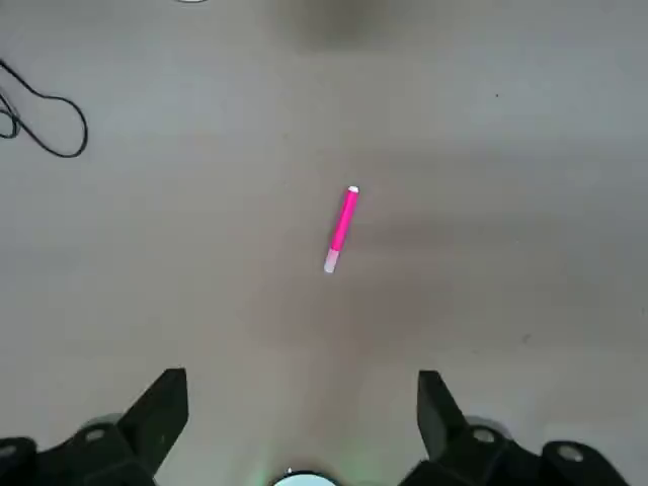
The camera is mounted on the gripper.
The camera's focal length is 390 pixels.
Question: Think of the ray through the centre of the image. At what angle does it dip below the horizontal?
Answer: 74 deg

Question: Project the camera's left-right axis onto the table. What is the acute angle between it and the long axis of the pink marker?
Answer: 73 deg

